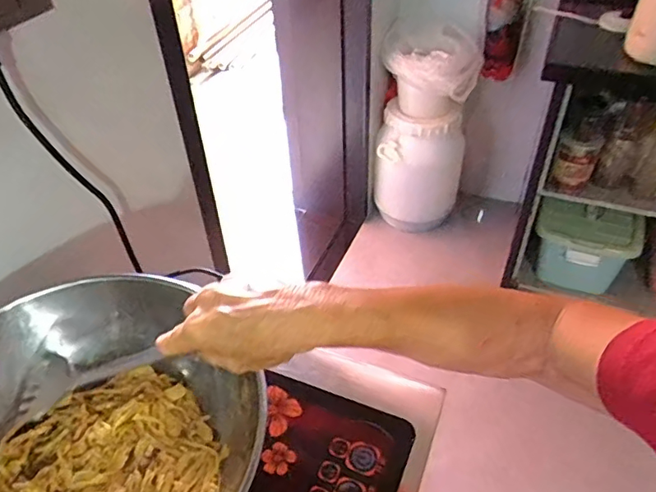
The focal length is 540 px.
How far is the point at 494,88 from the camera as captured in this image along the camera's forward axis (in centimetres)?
174.3

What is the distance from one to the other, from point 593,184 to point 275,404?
125.1 centimetres

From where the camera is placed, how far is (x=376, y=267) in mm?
2036

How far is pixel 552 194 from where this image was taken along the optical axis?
1463 millimetres

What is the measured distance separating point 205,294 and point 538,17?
4.401ft

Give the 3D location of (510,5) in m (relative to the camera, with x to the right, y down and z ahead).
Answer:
(0.542, -0.715, 1.608)

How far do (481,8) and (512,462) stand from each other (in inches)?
44.57

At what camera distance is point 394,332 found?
36.6 cm

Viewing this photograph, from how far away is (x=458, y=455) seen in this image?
1.297 meters

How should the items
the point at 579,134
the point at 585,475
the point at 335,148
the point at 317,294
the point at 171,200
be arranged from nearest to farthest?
the point at 317,294 < the point at 171,200 < the point at 585,475 < the point at 579,134 < the point at 335,148

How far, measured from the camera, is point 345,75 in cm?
150.8

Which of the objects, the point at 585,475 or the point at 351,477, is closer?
the point at 351,477

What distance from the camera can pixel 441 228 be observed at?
2000 mm

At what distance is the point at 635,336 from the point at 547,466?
107.7 cm

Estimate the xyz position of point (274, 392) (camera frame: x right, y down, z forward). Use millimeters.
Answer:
(-53, 144, 526)

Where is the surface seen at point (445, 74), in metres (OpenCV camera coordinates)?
(0.343, -0.505, 1.586)

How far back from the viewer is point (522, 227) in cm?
153.1

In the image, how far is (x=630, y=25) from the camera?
1227 millimetres

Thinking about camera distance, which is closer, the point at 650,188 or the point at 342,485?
the point at 342,485

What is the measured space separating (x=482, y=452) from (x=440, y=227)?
2.975 feet

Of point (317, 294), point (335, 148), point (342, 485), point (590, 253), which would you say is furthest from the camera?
point (335, 148)

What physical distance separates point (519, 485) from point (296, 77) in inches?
47.95

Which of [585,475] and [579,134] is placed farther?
[579,134]
